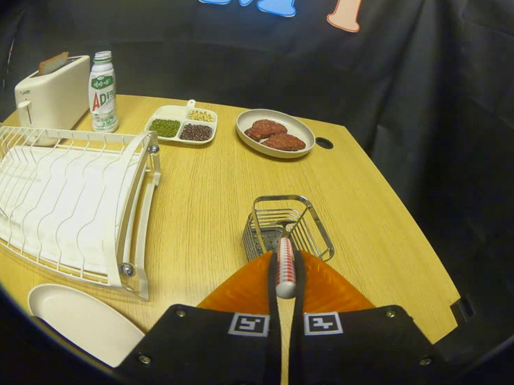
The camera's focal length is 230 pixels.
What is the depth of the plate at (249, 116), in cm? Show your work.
Physical size ≈ 20.8 cm
Edge pixels: (236, 121), (313, 146)
Size in the image = sqrt((313 - 236)^2 + (146 - 121)^2) = 81 px
Depth = focal length * physical size / size in the image = 230 * 20.8 / 81 = 59.1 cm
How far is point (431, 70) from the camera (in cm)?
76.8
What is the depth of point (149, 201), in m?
0.29
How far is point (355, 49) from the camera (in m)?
0.80
